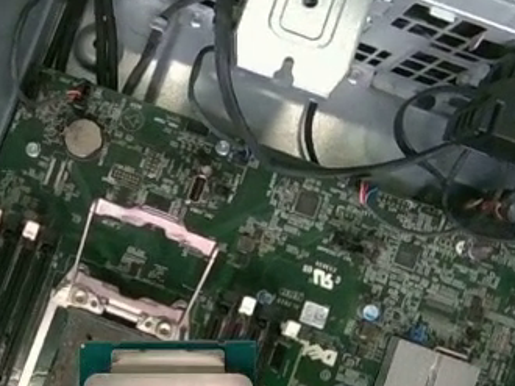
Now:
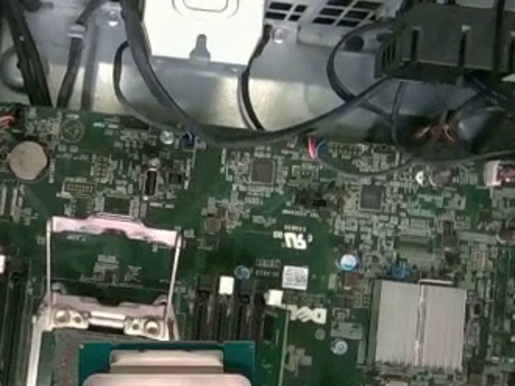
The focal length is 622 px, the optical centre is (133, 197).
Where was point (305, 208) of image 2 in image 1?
[340, 249]
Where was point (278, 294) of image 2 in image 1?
[295, 327]
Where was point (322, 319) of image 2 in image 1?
[331, 361]
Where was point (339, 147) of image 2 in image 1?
[387, 198]
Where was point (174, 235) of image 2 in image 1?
[211, 244]
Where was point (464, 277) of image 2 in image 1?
[480, 355]
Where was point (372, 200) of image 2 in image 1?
[407, 258]
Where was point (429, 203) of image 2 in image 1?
[463, 275]
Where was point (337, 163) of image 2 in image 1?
[382, 213]
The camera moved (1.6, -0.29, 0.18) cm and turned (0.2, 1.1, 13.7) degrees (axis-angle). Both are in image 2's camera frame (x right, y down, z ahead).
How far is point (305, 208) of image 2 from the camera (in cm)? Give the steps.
In image 1: (340, 249)
Lens distortion: small
Corrected for the turn = (340, 249) rotated by (-0.2, -1.1, -13.7) degrees = (334, 202)
Shift in x = 334 − 305 = 29 px
Pixels from centre = 334 − 133 = 201 px
Depth = (focal length × move right − pixels from centre × move ahead) ÷ shift = (622 × 1.6 − 201 × 0.18) ÷ 29 = (995.2 − 36.18) ÷ 29 = 959.02 ÷ 29 = 33.1 cm
